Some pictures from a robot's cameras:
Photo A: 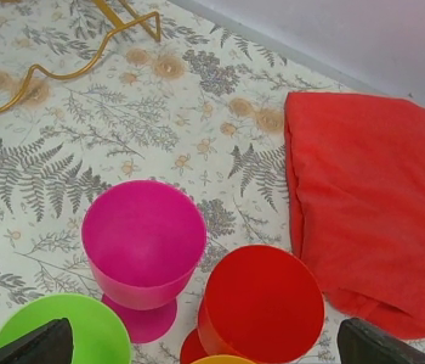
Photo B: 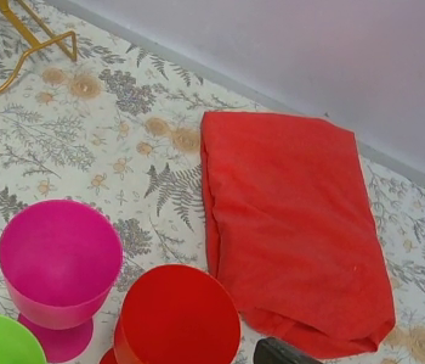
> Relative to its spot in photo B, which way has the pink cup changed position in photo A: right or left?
Right
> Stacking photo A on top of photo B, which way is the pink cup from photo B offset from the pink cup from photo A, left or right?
Left
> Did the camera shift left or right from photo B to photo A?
Left
